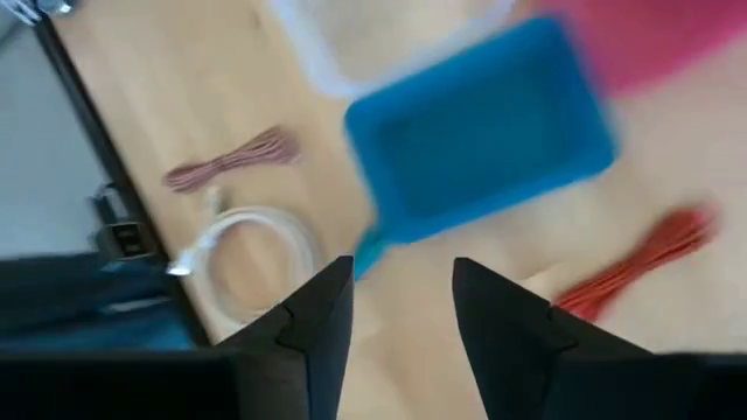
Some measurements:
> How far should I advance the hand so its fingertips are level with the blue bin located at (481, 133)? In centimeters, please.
~26.3 centimeters
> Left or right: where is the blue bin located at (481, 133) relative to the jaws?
right
